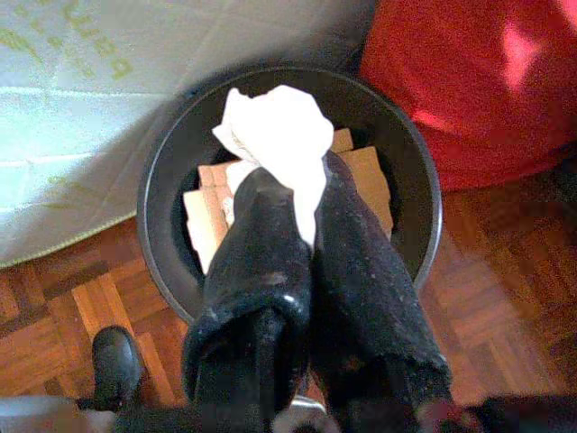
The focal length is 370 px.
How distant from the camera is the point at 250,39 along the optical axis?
0.931 feet

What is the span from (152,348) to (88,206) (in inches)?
9.90

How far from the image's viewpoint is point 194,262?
37.1cm

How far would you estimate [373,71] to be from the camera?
0.32m

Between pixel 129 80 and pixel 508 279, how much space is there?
58.7 centimetres

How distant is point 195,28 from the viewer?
0.24 meters

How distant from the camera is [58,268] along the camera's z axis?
575mm

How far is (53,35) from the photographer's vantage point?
20.3 centimetres

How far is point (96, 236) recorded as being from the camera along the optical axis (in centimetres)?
57.7

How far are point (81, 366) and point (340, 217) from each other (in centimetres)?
64.1

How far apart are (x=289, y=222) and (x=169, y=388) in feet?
1.94

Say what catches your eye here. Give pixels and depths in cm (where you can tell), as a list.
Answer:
- crumpled white tissue [275,135]
- round black trash bin [424,217]: 33.8 cm

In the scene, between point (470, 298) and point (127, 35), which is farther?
point (470, 298)

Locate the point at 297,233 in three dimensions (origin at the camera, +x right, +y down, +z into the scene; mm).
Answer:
(2, 3, 60)

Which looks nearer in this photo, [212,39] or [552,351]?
[212,39]

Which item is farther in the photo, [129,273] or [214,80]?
[129,273]

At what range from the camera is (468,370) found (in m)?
0.55

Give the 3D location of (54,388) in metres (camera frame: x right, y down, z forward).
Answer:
(-0.360, 0.270, 0.558)
